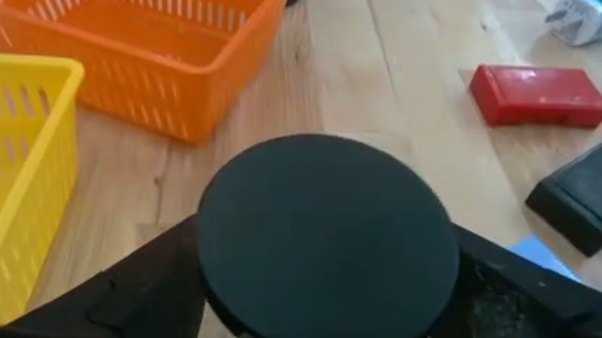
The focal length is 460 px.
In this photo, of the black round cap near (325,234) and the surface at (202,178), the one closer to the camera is the black round cap near (325,234).
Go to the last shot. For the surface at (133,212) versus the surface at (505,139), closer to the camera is the surface at (133,212).
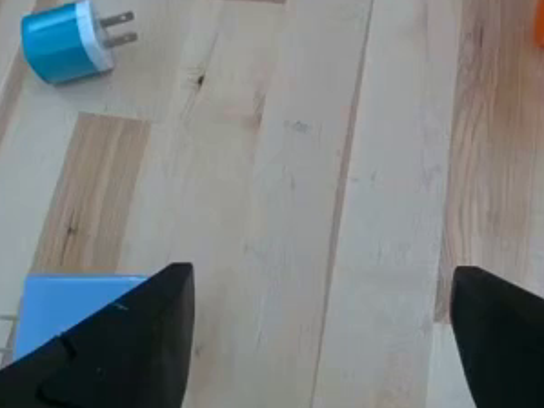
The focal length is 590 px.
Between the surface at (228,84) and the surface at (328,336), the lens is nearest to the surface at (328,336).
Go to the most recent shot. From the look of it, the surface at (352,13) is 29.5 centimeters from the camera.
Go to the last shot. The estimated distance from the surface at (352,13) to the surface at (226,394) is 19.0 centimeters.
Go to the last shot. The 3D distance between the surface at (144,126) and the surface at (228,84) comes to 4.5 centimeters.
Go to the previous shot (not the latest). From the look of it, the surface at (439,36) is 31.0 centimeters from the camera.
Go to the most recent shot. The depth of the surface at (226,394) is 24.2 centimeters.
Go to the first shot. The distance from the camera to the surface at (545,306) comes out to 6.5 centimeters.
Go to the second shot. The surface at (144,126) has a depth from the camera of 28.4 centimeters.
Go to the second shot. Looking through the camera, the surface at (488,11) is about 28.9 centimeters away.
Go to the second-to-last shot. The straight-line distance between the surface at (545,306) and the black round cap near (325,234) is 3.2 centimeters.
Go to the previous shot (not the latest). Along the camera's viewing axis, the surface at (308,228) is 7.8 centimeters out.
